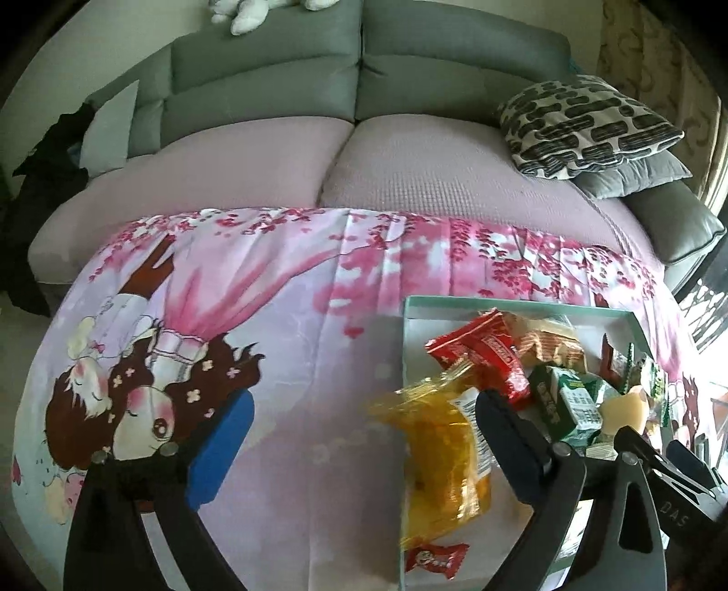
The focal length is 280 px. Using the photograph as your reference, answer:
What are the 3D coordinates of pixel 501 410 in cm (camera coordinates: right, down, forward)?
(5.0, 3.6, 8.9)

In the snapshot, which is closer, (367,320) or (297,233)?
(367,320)

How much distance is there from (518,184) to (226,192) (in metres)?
0.51

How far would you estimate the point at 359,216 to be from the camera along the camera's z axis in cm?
34.3

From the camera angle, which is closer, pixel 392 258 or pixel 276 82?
pixel 392 258

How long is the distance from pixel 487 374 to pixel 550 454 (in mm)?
107

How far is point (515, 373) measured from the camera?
0.17 meters

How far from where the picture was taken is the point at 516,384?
0.532ft

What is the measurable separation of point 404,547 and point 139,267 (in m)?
0.42

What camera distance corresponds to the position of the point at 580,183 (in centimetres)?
39.3

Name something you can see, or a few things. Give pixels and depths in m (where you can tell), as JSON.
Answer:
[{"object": "grey sofa", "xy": [355, 68]}, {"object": "cartoon-print blanket", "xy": [273, 290], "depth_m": 0.266}]

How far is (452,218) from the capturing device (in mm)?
342

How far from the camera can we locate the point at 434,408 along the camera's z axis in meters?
0.14

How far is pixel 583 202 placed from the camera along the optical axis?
15.04 inches

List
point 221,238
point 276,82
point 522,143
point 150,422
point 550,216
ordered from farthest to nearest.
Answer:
point 276,82, point 522,143, point 550,216, point 221,238, point 150,422

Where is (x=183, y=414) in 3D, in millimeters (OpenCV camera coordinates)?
(-153, 87, 192)

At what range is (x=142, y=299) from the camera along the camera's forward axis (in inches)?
9.99

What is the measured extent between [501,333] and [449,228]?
0.18 meters
